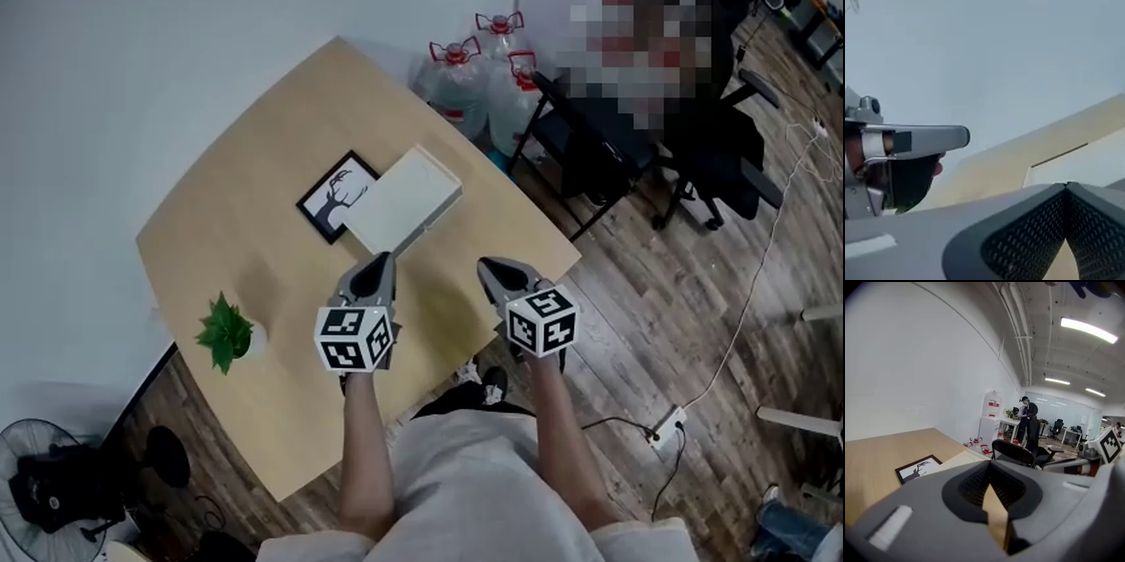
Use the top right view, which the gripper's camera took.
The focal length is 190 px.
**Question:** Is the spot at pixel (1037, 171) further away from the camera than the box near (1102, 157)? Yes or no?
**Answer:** yes

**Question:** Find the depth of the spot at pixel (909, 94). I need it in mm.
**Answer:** 1290 mm

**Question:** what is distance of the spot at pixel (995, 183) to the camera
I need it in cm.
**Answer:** 67.7 cm

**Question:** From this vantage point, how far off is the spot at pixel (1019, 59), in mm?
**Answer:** 904 mm

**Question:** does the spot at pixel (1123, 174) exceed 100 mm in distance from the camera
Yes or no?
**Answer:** yes

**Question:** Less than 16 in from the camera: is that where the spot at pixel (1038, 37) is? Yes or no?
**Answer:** no

